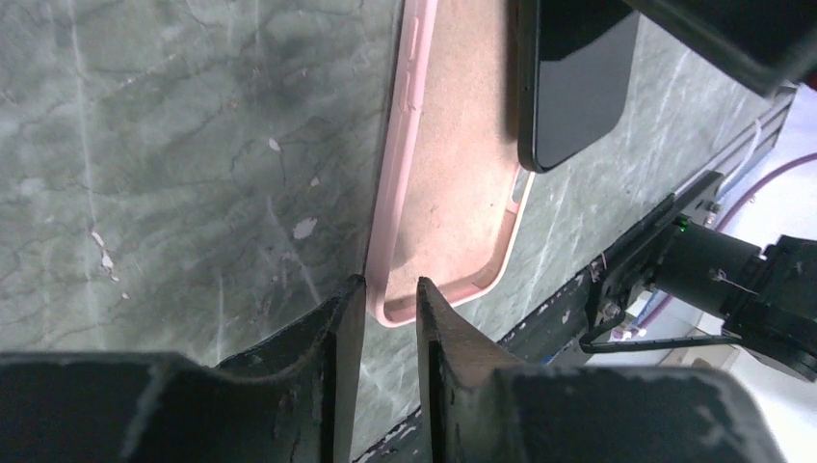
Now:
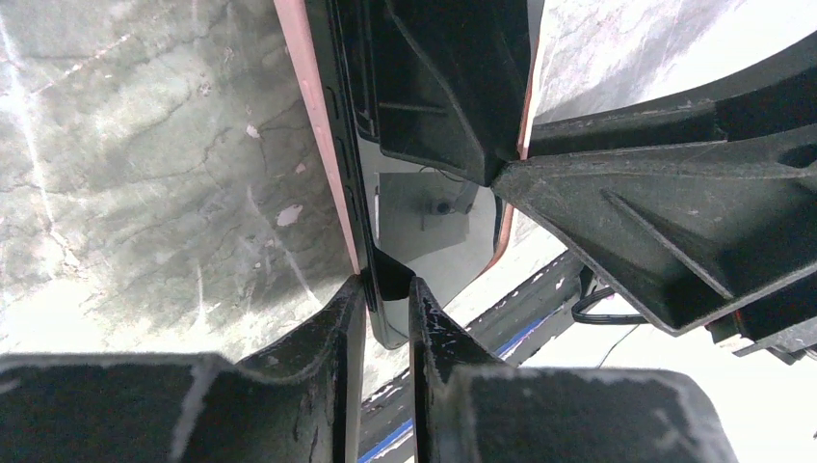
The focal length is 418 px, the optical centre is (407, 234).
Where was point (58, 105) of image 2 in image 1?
[112, 113]
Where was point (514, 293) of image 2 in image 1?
[522, 325]
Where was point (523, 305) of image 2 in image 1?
[532, 338]
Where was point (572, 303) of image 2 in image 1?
[580, 336]
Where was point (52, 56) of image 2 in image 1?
[112, 70]
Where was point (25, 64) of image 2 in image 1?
[90, 76]
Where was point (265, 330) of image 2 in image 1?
hidden
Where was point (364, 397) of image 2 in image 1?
[378, 437]
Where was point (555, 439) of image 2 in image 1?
on the gripper
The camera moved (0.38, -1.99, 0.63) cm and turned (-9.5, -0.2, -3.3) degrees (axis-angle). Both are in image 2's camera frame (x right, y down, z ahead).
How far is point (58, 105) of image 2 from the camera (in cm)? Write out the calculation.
In image 1: (112, 113)
Lens distortion: small
Without the rotation = (112, 113) rotated by (9.5, 0.2, 3.3) degrees = (104, 15)
Disparity in y = 15 - 105 = -90 px
Pixels from centre = 15 - 234 = -219 px
Depth = (focal length · move down - pixels from centre · move ahead) / disparity = (418 · (-1.99) - (-219) · 0.63) / (-90) = (-831.82 - (-137.97)) / (-90) = -693.85 / (-90) = 7.7 cm
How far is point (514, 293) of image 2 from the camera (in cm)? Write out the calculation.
In image 1: (522, 325)
Lens distortion: small
Without the rotation = (522, 325) rotated by (9.5, 0.2, 3.3) degrees = (518, 261)
Disparity in y = 261 - 293 = -32 px
Pixels from centre = 261 - 234 = 27 px
Depth = (focal length · move down - pixels from centre · move ahead) / disparity = (418 · (-1.99) - 27 · 0.63) / (-32) = (-831.82 - 17.01) / (-32) = -848.83 / (-32) = 26.5 cm
